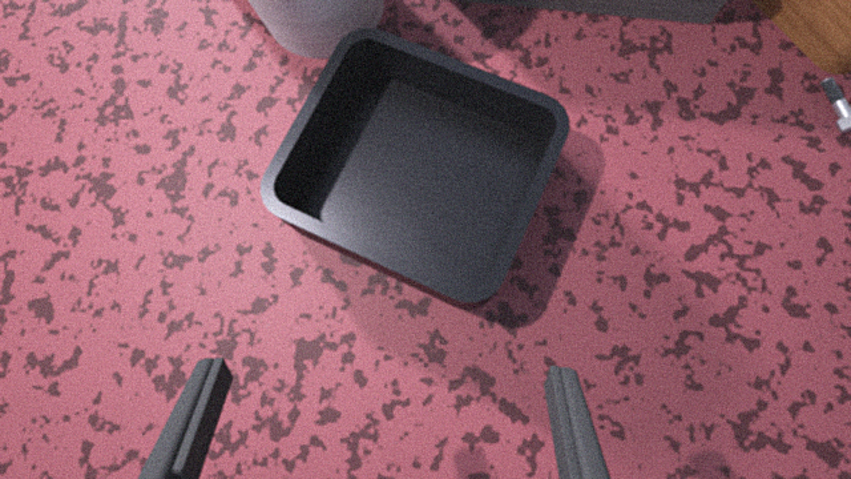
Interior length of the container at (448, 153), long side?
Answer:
About 10.3 cm.
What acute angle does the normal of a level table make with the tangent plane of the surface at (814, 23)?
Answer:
About 0°.
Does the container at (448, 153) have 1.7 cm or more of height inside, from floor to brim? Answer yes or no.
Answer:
Yes.
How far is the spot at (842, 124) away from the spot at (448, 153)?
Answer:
About 19.2 cm.
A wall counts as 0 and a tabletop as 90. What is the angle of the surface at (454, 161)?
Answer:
About 90°.
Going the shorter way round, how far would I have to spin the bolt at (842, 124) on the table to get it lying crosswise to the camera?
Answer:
About 73°.
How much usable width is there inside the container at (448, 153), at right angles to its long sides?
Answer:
About 8.9 cm.
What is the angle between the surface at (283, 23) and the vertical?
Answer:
About 4°.
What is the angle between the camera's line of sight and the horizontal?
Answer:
About 77°.
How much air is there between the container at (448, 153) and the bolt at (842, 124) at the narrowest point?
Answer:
About 13.7 cm.
